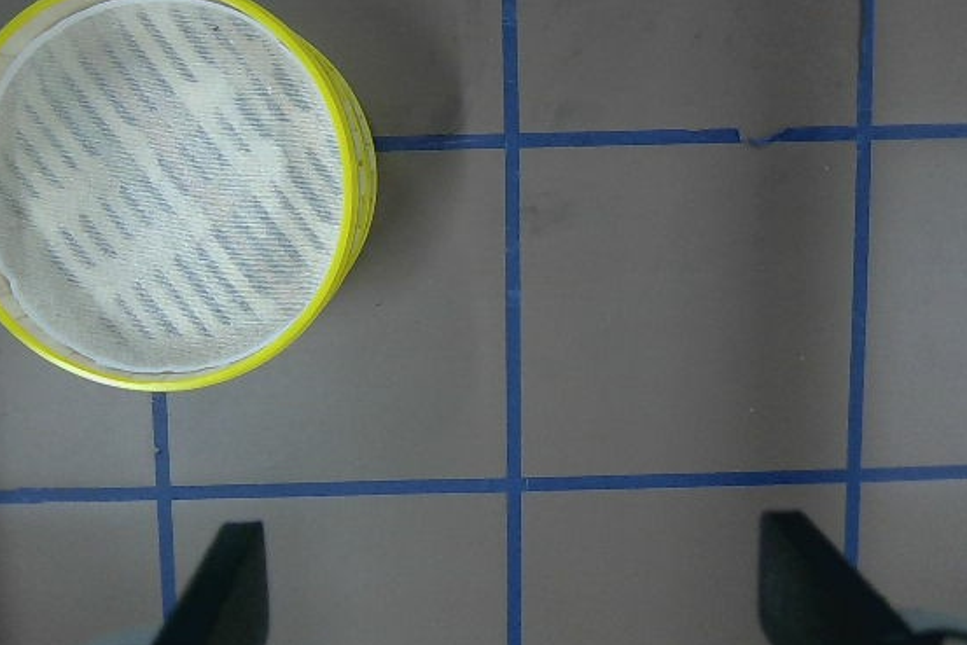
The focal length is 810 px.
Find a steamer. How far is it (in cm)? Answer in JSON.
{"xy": [154, 182], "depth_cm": 46.5}
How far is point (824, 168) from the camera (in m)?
0.55
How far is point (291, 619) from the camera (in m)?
0.58
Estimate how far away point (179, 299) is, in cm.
46.7
